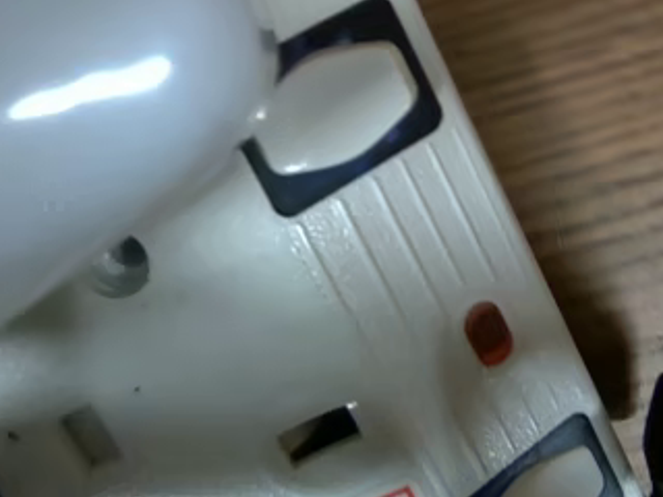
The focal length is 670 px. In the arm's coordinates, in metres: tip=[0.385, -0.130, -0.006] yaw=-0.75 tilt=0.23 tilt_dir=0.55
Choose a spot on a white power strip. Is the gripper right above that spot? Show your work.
White power strip: at (270, 394)
Where the gripper would land: (348, 402)
Offset right in the image ≈ -0.009 m
Offset up in the image ≈ 0.014 m
Image right, in the arm's axes = (cos(yaw), sin(yaw)) = (cos(-0.75), sin(-0.75)) = (0.732, -0.682)
Image up, in the arm's axes = (-sin(yaw), cos(yaw)) = (0.682, 0.732)
Move = offset right * image right + offset up * image up = -0.009 * (0.732, -0.682) + 0.014 * (0.682, 0.732) = (0.003, 0.016) m
Goal = tip + move = (0.385, -0.130) + (0.003, 0.016) = (0.388, -0.114) m
Distance to move = sqrt(0.003^2 + 0.016^2) = 0.016 m
Lined up (within 0.02 m)? 0.016 < 0.02, so yes
